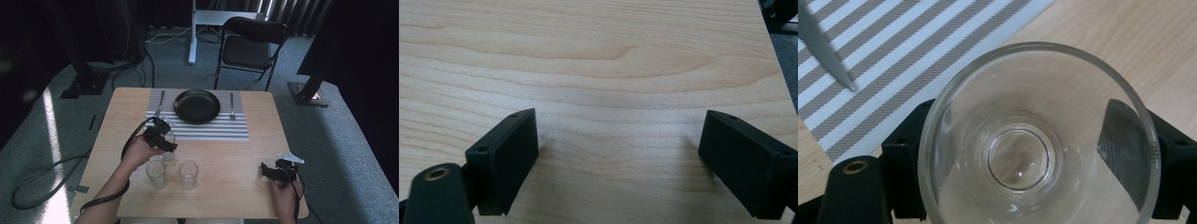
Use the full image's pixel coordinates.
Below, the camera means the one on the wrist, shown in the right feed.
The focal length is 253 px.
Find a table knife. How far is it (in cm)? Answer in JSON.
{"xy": [813, 31], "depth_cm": 22.6}
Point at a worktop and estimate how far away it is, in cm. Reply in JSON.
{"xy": [1166, 37], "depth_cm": 21.6}
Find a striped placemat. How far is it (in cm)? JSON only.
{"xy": [902, 31], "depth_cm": 22.4}
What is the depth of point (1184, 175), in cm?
7.4
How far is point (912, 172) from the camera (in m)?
0.074
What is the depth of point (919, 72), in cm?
21.7
